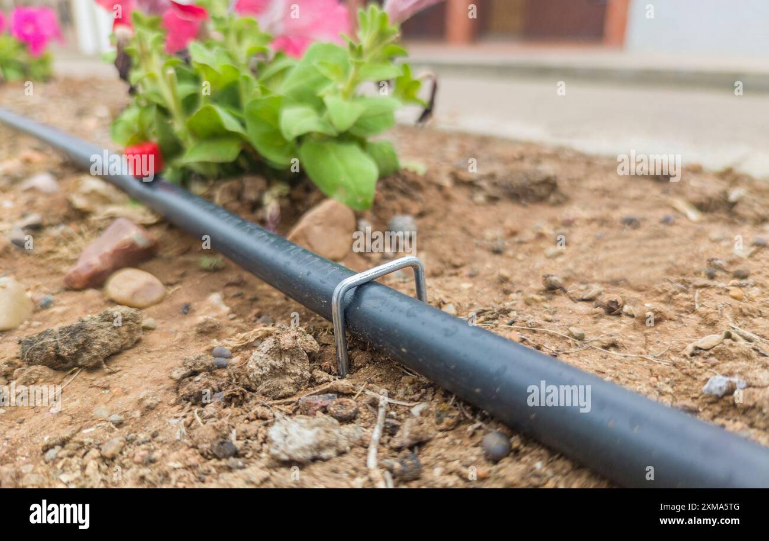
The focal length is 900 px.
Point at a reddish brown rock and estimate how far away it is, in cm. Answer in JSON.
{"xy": [110, 254], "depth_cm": 44.2}
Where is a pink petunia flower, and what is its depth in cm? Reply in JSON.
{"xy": [35, 28], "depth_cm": 91.4}
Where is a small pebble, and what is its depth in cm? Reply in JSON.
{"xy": [135, 287], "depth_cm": 42.6}
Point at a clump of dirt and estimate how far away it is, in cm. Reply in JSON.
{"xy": [84, 340], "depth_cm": 37.7}
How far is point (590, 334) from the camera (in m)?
0.38
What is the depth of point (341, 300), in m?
0.36
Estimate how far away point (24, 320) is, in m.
0.41
